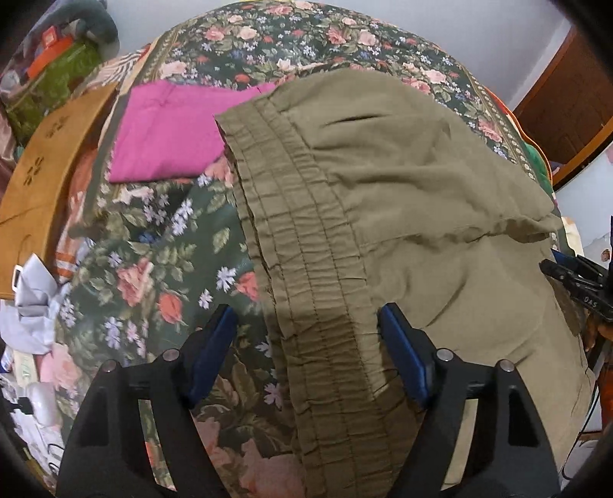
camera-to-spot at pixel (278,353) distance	0.107 m
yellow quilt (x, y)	yellow quilt not visible
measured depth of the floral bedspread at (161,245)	0.144 m
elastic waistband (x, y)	(306,245)
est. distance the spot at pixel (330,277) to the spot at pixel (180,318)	0.093 m
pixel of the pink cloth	(168,134)
